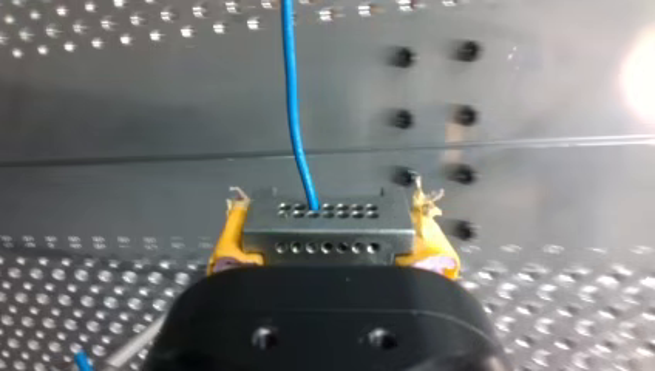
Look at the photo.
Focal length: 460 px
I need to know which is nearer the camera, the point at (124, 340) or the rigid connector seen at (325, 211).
The rigid connector seen at (325, 211)

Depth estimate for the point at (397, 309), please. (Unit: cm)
Approx. 7.8 cm

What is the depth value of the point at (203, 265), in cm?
Approx. 29.7 cm

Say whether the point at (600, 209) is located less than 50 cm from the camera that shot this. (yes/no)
Yes

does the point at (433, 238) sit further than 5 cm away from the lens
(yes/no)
Yes

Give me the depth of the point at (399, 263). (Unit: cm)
Approx. 11.9 cm

